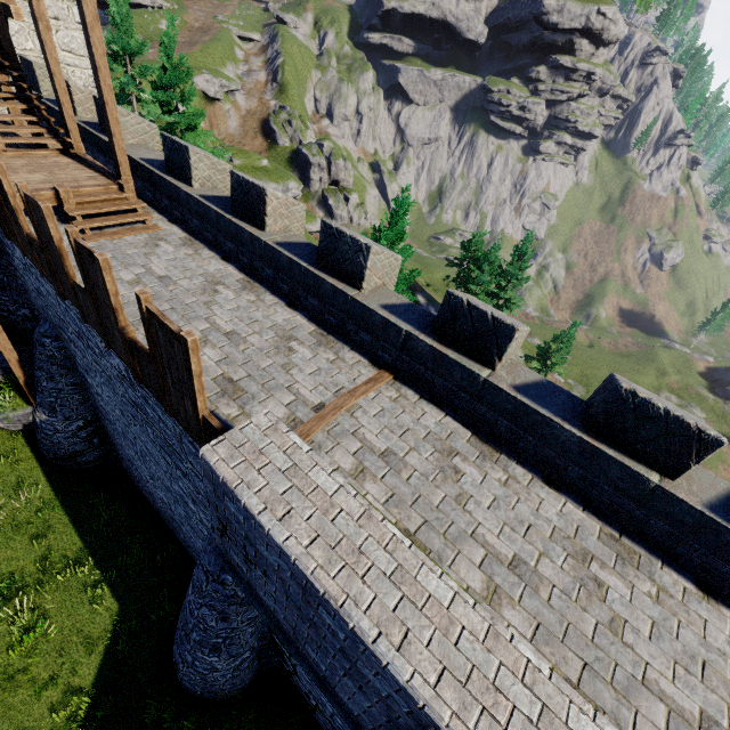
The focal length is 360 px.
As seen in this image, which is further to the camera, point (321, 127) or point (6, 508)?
point (321, 127)

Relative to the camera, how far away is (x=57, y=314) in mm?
8961

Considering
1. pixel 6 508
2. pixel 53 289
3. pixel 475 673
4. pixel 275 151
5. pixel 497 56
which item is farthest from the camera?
pixel 497 56

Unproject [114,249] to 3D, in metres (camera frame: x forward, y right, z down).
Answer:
(8.66, -5.94, -2.75)

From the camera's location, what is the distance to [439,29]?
2675 inches

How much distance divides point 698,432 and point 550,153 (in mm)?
90394

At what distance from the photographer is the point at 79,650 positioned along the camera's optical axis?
8.98m

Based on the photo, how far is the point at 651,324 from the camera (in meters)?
74.7

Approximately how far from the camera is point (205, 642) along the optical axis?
24.7 feet

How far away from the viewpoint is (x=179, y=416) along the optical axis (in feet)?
18.4

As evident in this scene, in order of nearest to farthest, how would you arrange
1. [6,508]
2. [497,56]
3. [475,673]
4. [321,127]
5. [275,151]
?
[475,673] < [6,508] < [275,151] < [321,127] < [497,56]

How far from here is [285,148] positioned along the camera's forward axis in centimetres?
5122

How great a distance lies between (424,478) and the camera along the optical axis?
5598 mm

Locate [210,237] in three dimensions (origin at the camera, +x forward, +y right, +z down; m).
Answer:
(9.62, -4.07, -3.35)

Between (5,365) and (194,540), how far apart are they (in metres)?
8.07

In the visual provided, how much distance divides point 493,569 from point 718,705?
8.75 feet

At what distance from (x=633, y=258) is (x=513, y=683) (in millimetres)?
98957

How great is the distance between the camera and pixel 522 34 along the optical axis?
65.9 metres

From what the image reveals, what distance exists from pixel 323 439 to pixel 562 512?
3875 millimetres

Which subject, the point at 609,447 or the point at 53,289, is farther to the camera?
the point at 53,289

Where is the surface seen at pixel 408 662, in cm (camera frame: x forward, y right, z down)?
(303, 36, 247)

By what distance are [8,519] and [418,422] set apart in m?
12.3

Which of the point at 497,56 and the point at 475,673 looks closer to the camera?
the point at 475,673
